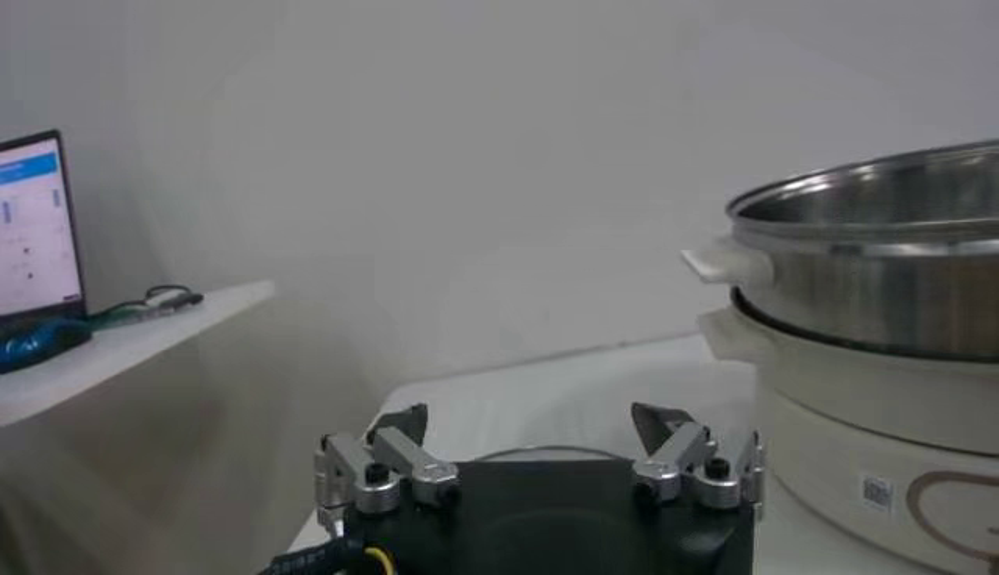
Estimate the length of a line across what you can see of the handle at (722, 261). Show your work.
Physical span ≈ 5.9 cm
Edges: (684, 261), (770, 261)
Span in the image = 770 - 684 = 86 px
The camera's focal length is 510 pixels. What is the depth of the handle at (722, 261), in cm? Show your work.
Distance from the camera = focal length * physical span / span in the image = 510 * 5.9 / 86 = 35.0 cm
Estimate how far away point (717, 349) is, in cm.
37.4
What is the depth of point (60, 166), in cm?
66.8
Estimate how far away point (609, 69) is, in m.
0.652
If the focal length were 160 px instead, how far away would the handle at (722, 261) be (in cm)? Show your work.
Distance from the camera = focal length * physical span / span in the image = 160 * 5.9 / 86 = 11.0 cm
